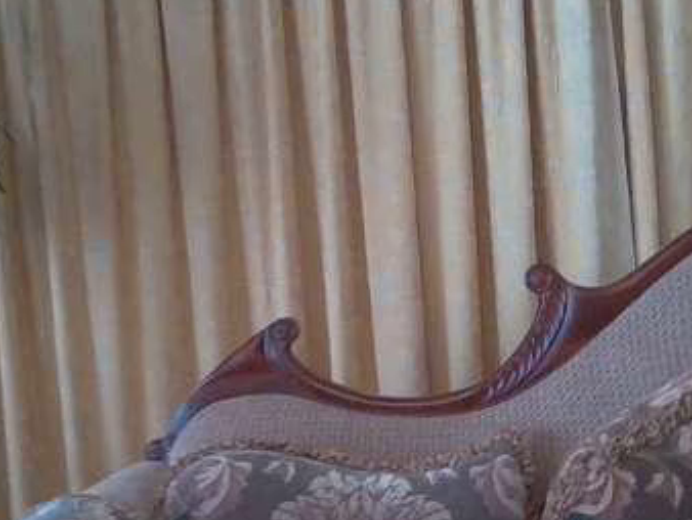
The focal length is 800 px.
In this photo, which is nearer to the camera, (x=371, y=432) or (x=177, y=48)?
(x=371, y=432)

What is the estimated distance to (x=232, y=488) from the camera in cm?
144.0

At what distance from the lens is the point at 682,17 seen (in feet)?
6.866

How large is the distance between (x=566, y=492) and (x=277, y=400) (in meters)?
0.643

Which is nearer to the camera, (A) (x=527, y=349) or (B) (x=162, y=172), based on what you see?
(A) (x=527, y=349)

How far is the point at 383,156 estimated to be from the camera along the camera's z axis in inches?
87.06

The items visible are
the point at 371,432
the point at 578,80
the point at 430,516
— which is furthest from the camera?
the point at 578,80

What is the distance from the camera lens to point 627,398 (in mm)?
1501

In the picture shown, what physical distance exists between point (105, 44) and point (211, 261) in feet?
2.309

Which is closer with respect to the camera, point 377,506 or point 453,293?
point 377,506

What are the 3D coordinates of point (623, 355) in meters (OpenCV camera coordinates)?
(0.540, 0.186, 1.544)

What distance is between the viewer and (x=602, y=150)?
2070 millimetres

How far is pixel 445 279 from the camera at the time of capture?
2178 mm

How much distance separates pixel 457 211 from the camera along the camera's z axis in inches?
85.28

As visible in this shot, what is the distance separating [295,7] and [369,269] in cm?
75.1

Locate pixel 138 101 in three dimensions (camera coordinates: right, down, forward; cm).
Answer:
(-60.0, -45.5, 236.8)

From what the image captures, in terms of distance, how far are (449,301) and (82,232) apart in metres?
1.108

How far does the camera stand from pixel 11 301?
2.431 meters

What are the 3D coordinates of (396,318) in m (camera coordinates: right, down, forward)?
(0.139, 0.163, 2.194)

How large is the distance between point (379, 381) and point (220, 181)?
0.733 m

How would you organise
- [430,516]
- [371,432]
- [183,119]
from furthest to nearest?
1. [183,119]
2. [371,432]
3. [430,516]

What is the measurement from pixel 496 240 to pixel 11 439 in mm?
1563

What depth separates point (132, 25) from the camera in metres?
2.372
